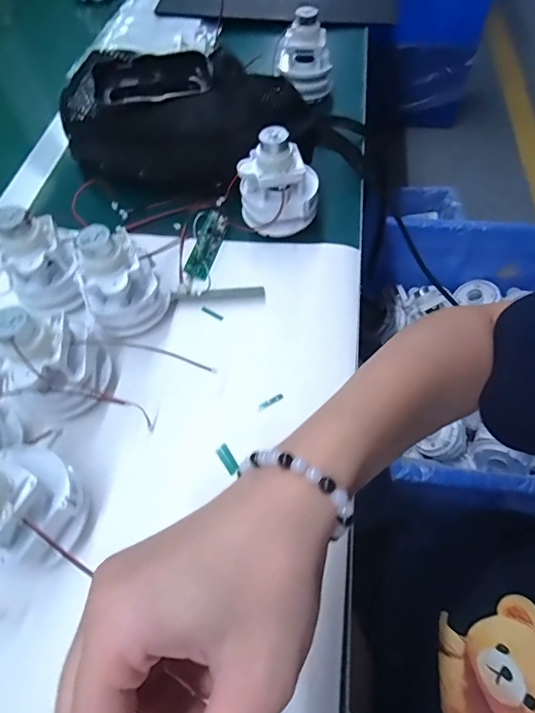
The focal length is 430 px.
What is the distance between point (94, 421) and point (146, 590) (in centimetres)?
22.5

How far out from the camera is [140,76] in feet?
1.36

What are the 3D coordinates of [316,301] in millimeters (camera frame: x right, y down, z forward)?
(42, -48, 370)

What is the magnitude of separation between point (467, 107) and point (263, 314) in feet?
6.08

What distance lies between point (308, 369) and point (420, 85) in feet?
5.59

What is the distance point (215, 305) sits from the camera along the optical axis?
372 millimetres

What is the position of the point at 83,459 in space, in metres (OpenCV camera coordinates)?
(-0.132, 0.074, 0.308)

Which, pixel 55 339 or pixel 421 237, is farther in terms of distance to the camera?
pixel 421 237

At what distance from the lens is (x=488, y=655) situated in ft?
0.92

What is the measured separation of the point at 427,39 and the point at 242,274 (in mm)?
1583

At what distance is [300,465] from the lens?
5.88 inches

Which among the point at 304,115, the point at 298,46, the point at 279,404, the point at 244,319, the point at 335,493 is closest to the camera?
the point at 335,493

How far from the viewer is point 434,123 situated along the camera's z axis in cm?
173.5

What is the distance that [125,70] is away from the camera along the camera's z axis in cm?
40.2

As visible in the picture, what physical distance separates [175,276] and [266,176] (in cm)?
11.5

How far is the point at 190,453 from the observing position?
30.5 centimetres

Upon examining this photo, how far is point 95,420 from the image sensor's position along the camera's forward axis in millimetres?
325

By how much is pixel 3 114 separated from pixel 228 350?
1.16 m

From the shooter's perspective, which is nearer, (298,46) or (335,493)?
(335,493)

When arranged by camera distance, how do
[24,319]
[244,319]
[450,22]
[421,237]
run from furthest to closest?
[450,22], [421,237], [244,319], [24,319]

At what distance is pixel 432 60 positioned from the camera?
5.002 feet

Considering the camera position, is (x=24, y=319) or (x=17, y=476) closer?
(x=17, y=476)

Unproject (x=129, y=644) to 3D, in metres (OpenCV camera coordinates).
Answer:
(-0.037, 0.077, 0.115)
